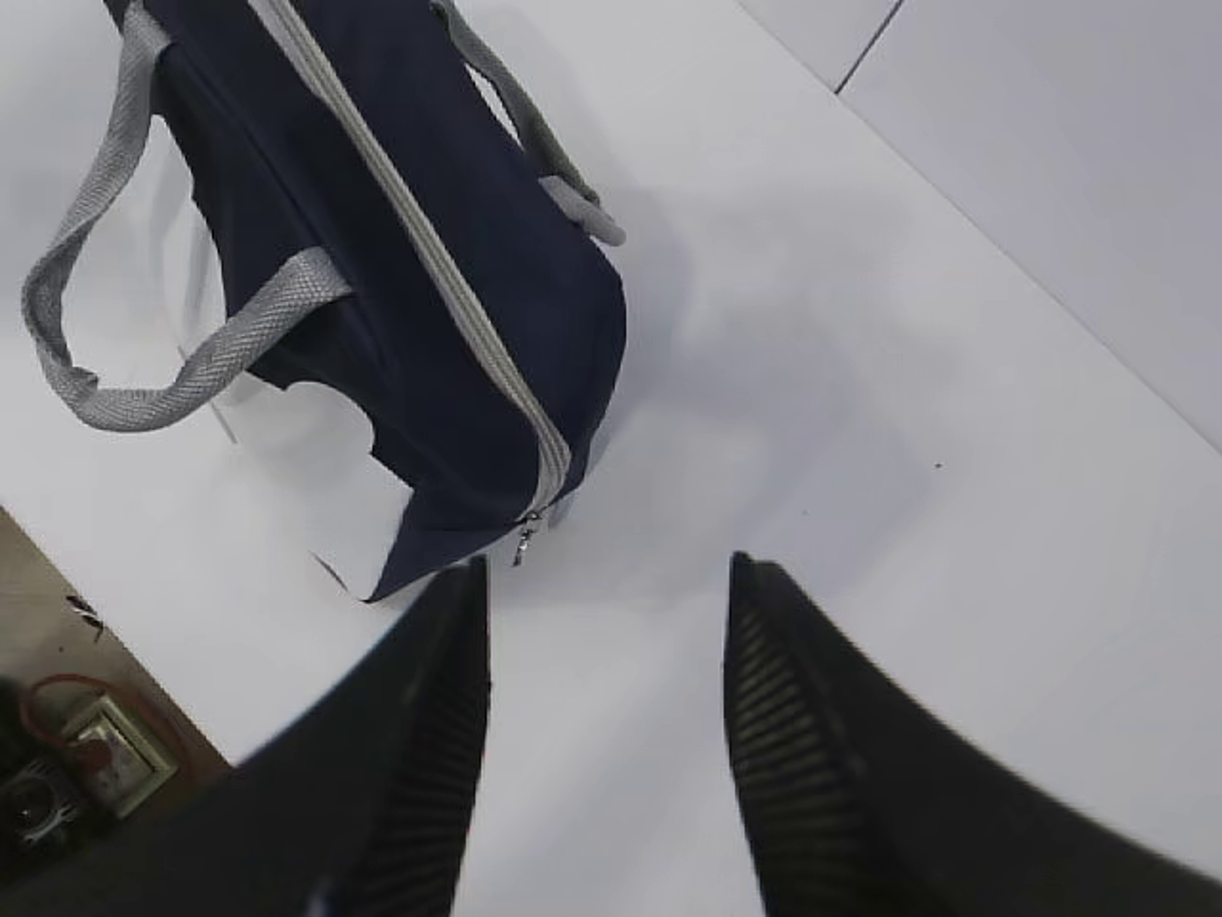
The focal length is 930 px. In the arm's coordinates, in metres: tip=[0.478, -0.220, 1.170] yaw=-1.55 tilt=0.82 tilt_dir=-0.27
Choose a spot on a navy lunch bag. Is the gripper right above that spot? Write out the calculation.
Navy lunch bag: pixel (411, 268)
Spot straight below the gripper: (372, 730)
Offset right in the picture ≈ -0.012 m (as if seen from straight overhead; perspective puts the point's pixel right of the landing spot)
Offset up in the picture ≈ 0.149 m
Picture right, in the arm's axes = (cos(yaw), sin(yaw)) = (cos(-1.55), sin(-1.55)) = (0.021, -1.000)
Picture up, in the arm's axes = (-sin(yaw), cos(yaw)) = (1.000, 0.021)
Move = offset right × picture right + offset up × picture up = -0.012 × (0.021, -1.000) + 0.149 × (1.000, 0.021) = (0.149, 0.015) m
Target = tip + move = (0.478, -0.220) + (0.149, 0.015) = (0.627, -0.205) m
Length of the move = √(0.149² + 0.015²) = 0.150 m
Lined up (within 0.02 m)? 0.150 ≥ 0.02, so no
